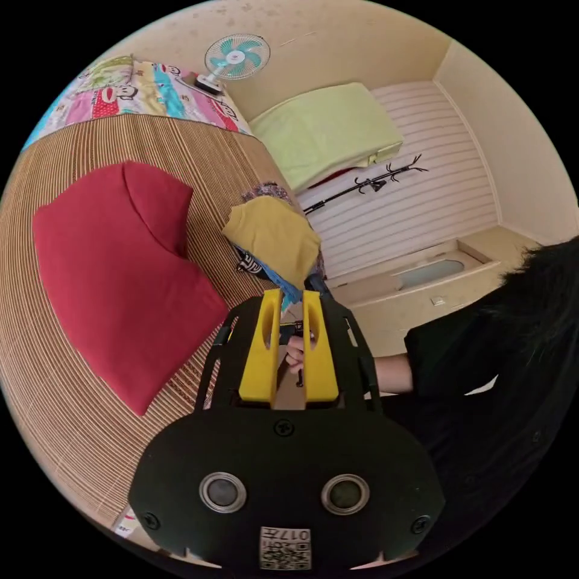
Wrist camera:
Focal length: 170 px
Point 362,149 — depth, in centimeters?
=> about 111.1 cm
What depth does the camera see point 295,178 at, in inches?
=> about 56.8 in
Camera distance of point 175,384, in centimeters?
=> about 26.7 cm
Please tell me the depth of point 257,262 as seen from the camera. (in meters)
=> about 0.459 m
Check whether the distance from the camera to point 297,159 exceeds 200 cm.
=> no
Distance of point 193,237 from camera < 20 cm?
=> no
